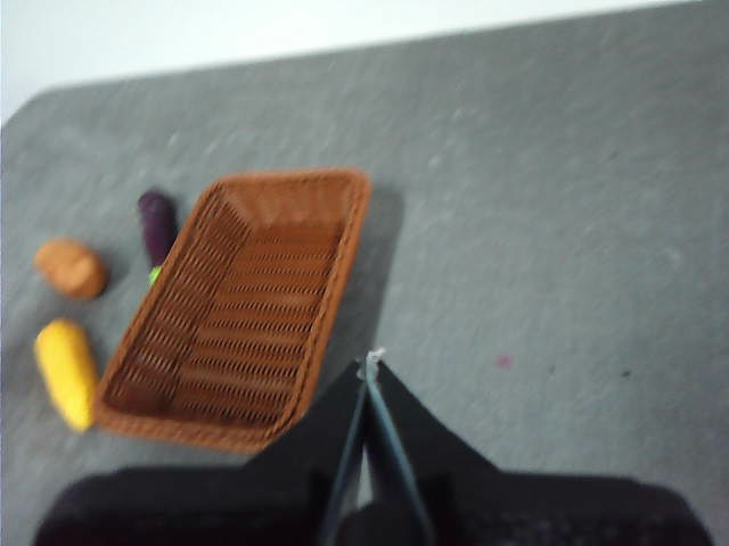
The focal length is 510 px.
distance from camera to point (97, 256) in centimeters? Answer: about 62.5 cm
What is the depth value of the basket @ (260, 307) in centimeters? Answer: about 50.8 cm
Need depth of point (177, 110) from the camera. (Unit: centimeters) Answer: about 78.1 cm
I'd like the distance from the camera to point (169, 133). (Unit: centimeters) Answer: about 74.8 cm
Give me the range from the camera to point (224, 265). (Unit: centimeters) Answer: about 54.9 cm
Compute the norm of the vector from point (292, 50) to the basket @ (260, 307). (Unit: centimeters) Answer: about 47.1 cm
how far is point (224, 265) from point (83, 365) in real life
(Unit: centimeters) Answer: about 16.4 cm
